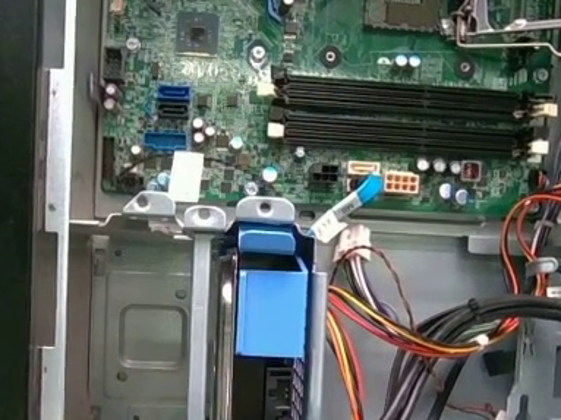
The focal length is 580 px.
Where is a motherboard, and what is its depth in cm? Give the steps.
Position in the image: (287, 54)
Opposite edges: (103, 53), (549, 71)
Apparent span = √((549 - 103)² + (71 - 53)²) = 446 px
Real span ≈ 24.1 cm
Depth = focal length × real span / apparent span = 580 × 24.1 / 446 = 31.3 cm
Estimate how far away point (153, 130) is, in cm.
30.5
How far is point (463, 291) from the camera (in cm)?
33.4
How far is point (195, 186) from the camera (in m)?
0.25
